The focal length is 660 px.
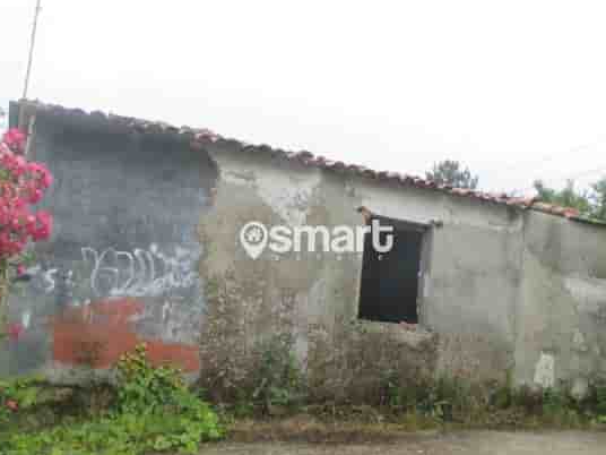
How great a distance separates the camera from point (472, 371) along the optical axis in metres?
8.59

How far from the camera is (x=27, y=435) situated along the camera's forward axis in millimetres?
5607

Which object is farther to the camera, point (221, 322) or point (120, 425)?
point (221, 322)

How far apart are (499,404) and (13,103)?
6846mm

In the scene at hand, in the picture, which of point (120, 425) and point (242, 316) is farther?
point (242, 316)

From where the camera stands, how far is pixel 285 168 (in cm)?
796

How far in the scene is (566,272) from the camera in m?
9.44

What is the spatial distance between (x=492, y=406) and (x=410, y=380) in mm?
1251

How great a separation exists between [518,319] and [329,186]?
3276 millimetres

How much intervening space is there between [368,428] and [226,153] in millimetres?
3488

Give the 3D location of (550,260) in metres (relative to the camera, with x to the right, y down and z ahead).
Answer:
(3.53, 0.48, 9.34)

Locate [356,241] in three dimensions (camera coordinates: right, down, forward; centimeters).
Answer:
(67, 18, 823)

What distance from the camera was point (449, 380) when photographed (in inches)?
331

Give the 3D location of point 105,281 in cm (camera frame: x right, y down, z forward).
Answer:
(-208, 57, 700)

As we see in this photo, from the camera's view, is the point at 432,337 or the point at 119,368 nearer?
the point at 119,368

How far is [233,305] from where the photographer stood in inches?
294

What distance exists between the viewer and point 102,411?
6.46 m

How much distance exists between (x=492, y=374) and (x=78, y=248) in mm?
5466

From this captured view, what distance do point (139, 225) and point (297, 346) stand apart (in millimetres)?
2282

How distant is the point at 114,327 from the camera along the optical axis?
6938 mm

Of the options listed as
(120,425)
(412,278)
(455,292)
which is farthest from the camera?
(412,278)

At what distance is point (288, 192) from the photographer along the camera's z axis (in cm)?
794

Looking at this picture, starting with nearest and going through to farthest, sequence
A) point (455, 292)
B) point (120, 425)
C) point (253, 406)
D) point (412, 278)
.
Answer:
point (120, 425), point (253, 406), point (455, 292), point (412, 278)
